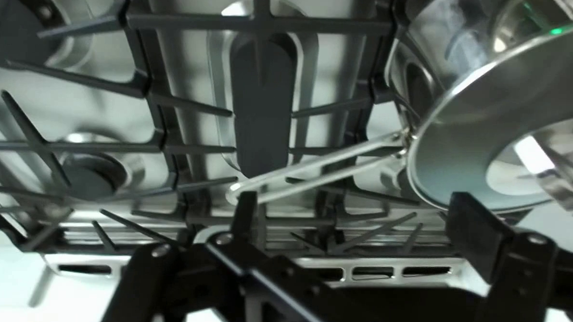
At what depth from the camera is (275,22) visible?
0.28 meters

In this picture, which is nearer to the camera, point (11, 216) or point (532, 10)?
point (532, 10)

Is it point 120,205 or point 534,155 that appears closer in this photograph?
point 534,155

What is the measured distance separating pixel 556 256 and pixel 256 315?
0.09m

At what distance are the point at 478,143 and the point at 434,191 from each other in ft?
0.18

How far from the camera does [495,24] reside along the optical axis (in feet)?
0.70

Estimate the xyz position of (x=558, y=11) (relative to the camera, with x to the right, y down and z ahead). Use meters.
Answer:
(0.154, -0.085, 0.203)

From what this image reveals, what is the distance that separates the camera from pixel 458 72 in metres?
0.22

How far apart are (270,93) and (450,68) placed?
0.658ft

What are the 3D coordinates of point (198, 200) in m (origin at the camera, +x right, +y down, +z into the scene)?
(-0.129, 0.058, 0.516)

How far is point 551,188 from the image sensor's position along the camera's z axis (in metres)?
0.21

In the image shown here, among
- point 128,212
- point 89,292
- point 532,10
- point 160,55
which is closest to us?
point 532,10

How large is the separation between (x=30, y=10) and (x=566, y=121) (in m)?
0.41

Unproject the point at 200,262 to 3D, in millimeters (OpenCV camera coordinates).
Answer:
(-27, 32, 112)

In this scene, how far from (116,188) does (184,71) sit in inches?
8.03

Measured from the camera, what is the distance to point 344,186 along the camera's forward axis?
45.1 cm

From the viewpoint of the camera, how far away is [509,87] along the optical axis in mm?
205

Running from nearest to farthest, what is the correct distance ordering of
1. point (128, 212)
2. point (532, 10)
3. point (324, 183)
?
point (532, 10) → point (324, 183) → point (128, 212)

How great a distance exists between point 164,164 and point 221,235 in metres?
0.41

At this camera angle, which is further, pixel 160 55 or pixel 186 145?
pixel 186 145

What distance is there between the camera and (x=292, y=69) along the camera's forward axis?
362mm

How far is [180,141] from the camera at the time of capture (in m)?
0.39

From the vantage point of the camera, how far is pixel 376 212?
0.52 m
